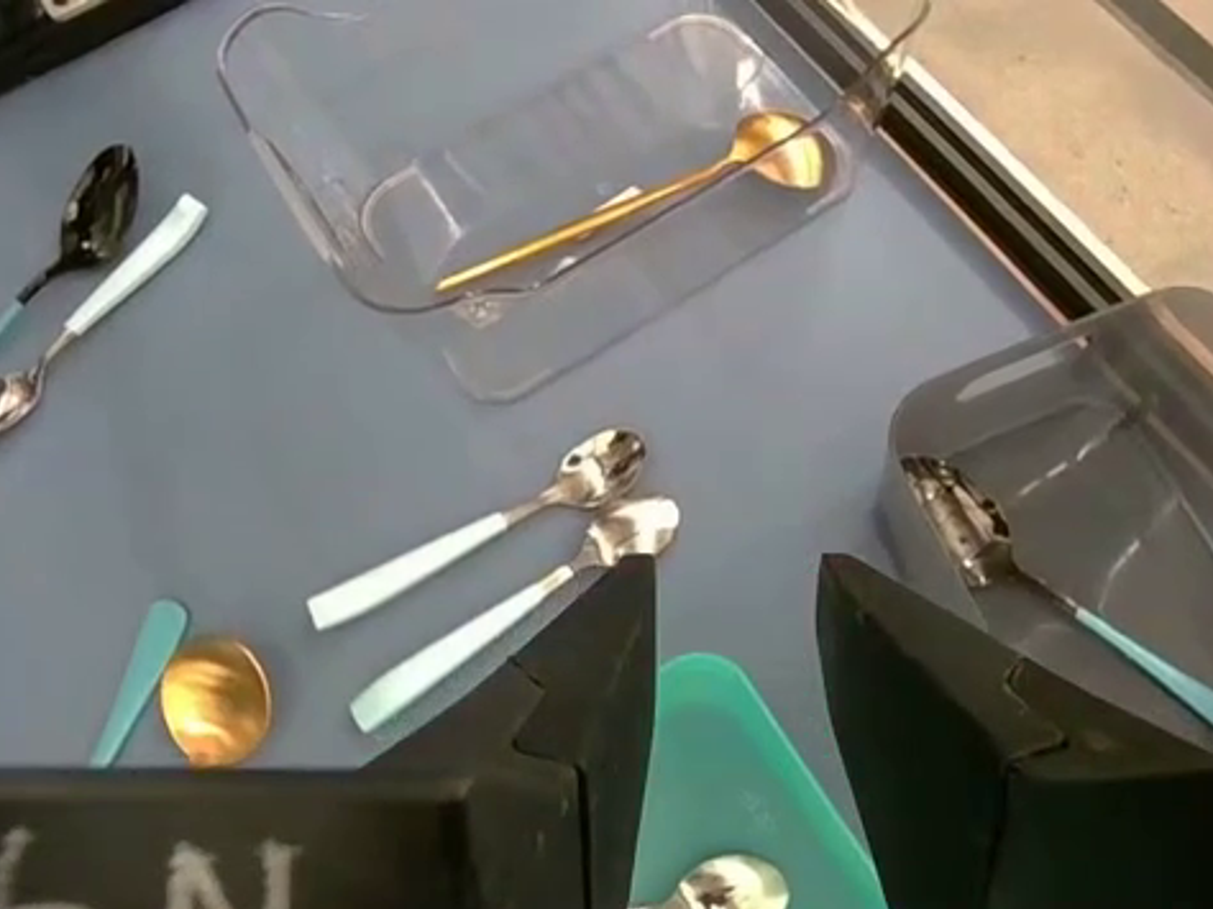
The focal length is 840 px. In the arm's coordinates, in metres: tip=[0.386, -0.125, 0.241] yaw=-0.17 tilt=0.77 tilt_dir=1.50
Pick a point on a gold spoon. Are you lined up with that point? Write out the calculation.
Gold spoon: pixel (216, 690)
Spot straight below the gripper: (762, 726)
Offset right in the picture ≈ -0.213 m
Offset up in the picture ≈ 0.017 m
Picture right, in the arm's axes = (cos(yaw), sin(yaw)) = (cos(-0.17), sin(-0.17)) = (0.986, -0.169)
Picture up, in the arm's axes = (-sin(yaw), cos(yaw)) = (0.169, 0.986)
Move = offset right × picture right + offset up × picture up = -0.213 × (0.986, -0.169) + 0.017 × (0.169, 0.986) = (-0.207, 0.053) m
New position = tip + move = (0.386, -0.125) + (-0.207, 0.053) = (0.179, -0.072) m
Distance to move = √((-0.207)² + 0.053²) = 0.214 m
Lined up (within 0.02 m)? 0.214 ≥ 0.02, so no
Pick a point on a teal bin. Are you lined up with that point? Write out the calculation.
Teal bin: pixel (735, 795)
Spot straight below the gripper: (762, 726)
Offset right in the picture ≈ -0.011 m
Offset up in the picture ≈ -0.020 m
Picture right, in the arm's axes = (cos(yaw), sin(yaw)) = (cos(-0.17), sin(-0.17)) = (0.986, -0.169)
Picture up, in the arm's axes = (-sin(yaw), cos(yaw)) = (0.169, 0.986)
Move = offset right × picture right + offset up × picture up = -0.011 × (0.986, -0.169) + (-0.020) × (0.169, 0.986) = (-0.014, -0.018) m
New position = tip + move = (0.386, -0.125) + (-0.014, -0.018) = (0.372, -0.143) m
Distance to move = √((-0.014)² + (-0.018)²) = 0.023 m
Lined up (within 0.02 m)? 0.023 ≥ 0.02, so no
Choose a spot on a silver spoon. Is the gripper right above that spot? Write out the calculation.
Silver spoon: pixel (597, 474)
Spot straight below the gripper: (762, 726)
Offset right in the picture ≈ -0.066 m
Offset up in the picture ≈ 0.108 m
Picture right, in the arm's axes = (cos(yaw), sin(yaw)) = (cos(-0.17), sin(-0.17)) = (0.986, -0.169)
Picture up, in the arm's axes = (-sin(yaw), cos(yaw)) = (0.169, 0.986)
Move = offset right × picture right + offset up × picture up = -0.066 × (0.986, -0.169) + 0.108 × (0.169, 0.986) = (-0.047, 0.118) m
New position = tip + move = (0.386, -0.125) + (-0.047, 0.118) = (0.339, -0.007) m
Distance to move = √((-0.047)² + 0.118²) = 0.127 m
Lined up (within 0.02 m)? 0.127 ≥ 0.02, so no
